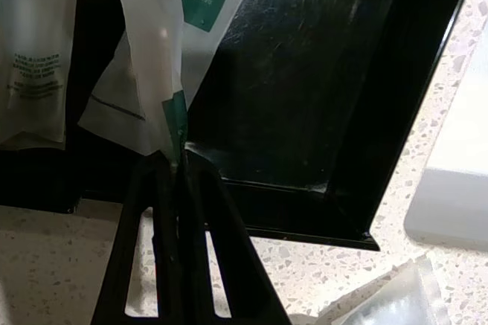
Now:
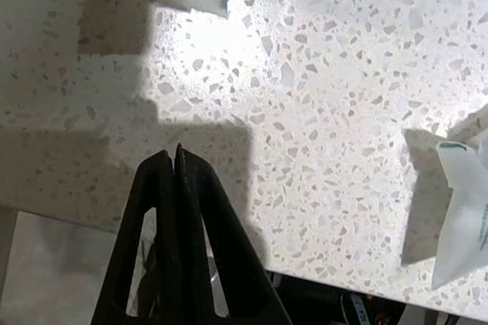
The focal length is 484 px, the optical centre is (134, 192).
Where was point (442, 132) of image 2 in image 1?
[315, 314]
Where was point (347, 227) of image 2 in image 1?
out of view
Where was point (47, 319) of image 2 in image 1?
hidden
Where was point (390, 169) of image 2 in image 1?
out of view
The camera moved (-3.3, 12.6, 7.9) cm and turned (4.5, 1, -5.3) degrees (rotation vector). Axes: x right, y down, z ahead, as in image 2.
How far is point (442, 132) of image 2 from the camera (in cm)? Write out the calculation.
Match in image 1: (315, 314)
Lens distortion: small
With the camera's turn undone = (315, 314) rotated by (-4.5, -1, 5.3) degrees = (296, 371)
Parallax in y = 371 - 132 = 239 px
Pixels from centre = 371 - 192 = 179 px
Depth = (focal length * move down - pixels from centre * move ahead) / parallax = (484 * 12.6 - 179 * 7.9) / 239 = (6098.4 - 1414.1) / 239 = 4684.3 / 239 = 19.6 cm
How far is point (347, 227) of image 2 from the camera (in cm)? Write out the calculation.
Match in image 1: out of view, so can't triangulate
Depth by eye ≈ 20.7 cm
